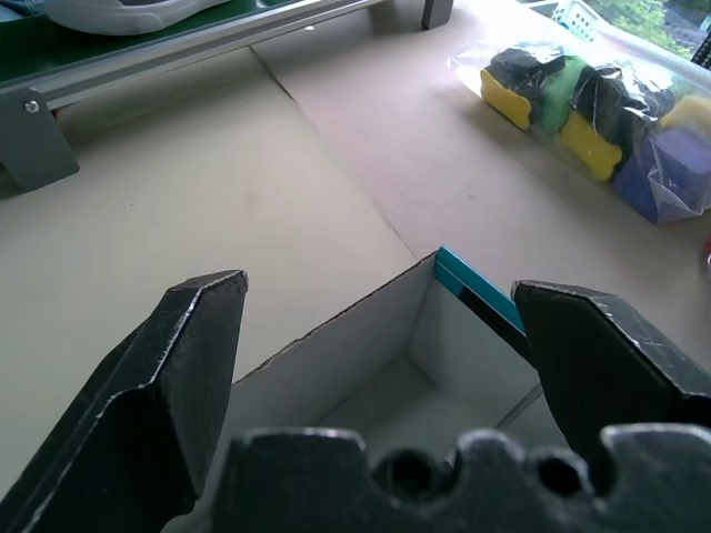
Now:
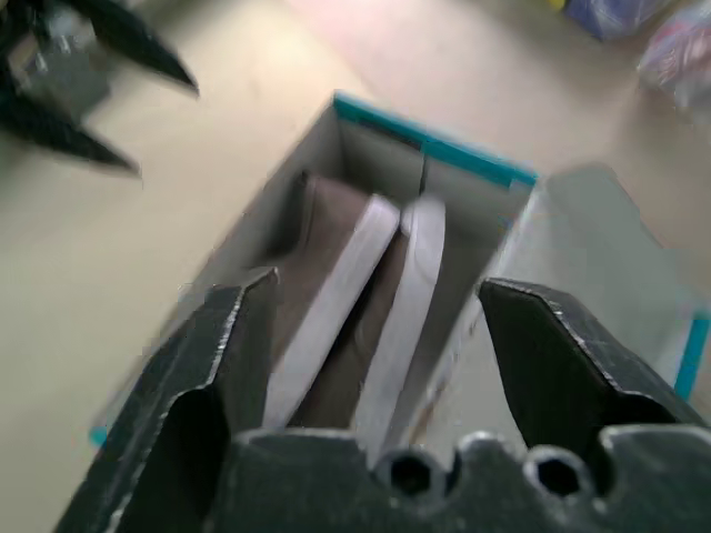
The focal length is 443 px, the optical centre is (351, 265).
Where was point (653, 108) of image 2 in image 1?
out of view
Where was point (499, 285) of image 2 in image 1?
on the gripper
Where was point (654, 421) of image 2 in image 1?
on the gripper
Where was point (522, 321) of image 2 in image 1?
on the gripper
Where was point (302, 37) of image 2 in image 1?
[329, 148]
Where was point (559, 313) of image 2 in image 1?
on the gripper
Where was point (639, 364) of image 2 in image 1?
on the gripper
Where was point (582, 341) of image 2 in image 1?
on the gripper
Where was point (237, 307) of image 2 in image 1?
on the gripper
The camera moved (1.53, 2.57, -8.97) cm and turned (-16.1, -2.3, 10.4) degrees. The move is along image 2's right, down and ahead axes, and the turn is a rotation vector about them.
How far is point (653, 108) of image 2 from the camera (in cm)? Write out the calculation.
In image 1: out of view, so can't triangulate
Depth by eye ≈ 35.1 cm
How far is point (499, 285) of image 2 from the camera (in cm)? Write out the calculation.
In image 1: it moves with the camera, so can't triangulate
Depth by eye ≈ 9.4 cm
